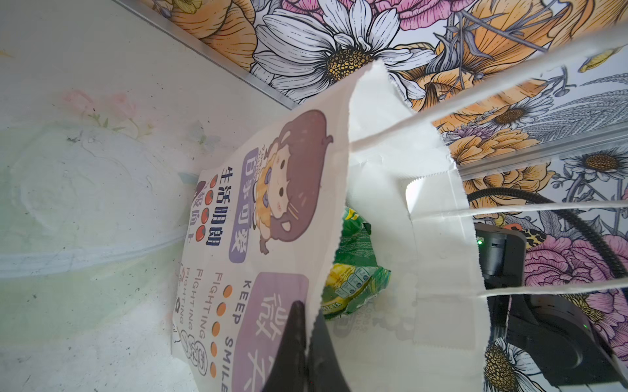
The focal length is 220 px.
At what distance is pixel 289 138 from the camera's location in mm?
135

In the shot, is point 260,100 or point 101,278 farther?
point 260,100

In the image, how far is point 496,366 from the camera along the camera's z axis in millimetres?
592

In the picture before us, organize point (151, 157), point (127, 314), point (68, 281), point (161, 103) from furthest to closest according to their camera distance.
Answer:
1. point (161, 103)
2. point (151, 157)
3. point (127, 314)
4. point (68, 281)

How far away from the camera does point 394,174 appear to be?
22.2cm

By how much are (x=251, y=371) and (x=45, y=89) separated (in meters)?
0.32

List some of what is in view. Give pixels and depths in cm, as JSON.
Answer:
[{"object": "green packet", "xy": [353, 271], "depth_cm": 21.4}]

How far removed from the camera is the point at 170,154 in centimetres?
28.7

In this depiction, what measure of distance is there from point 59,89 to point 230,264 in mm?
260

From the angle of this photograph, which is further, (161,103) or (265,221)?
(161,103)

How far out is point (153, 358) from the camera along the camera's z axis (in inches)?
9.23

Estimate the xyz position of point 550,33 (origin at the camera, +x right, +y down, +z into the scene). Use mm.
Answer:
(376, -223, 337)

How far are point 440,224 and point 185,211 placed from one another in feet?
0.98

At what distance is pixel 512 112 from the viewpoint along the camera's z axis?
498 millimetres

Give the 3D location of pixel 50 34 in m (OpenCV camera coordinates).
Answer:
(-0.272, -0.154, 0.233)

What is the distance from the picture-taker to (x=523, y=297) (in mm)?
267

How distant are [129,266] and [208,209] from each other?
10.6 cm

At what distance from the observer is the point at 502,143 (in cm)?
60.7
